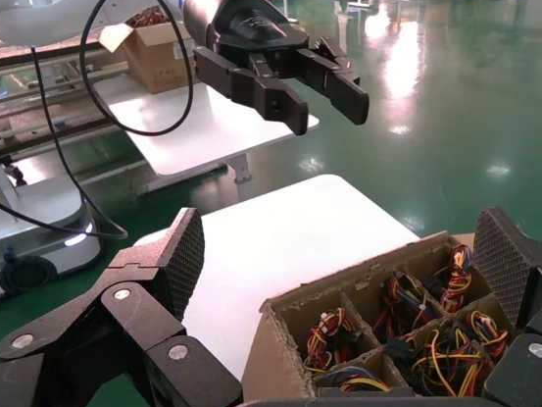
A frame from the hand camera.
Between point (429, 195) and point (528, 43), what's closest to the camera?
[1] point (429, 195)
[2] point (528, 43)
1
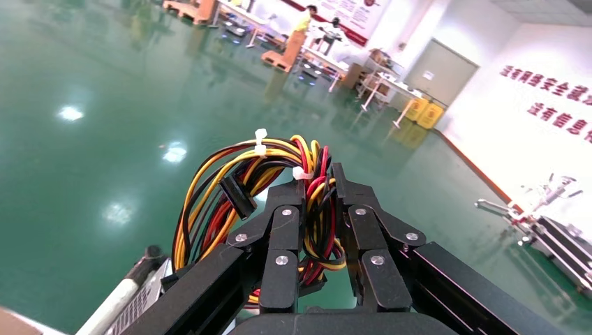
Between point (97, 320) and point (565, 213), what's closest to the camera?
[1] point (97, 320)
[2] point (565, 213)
1
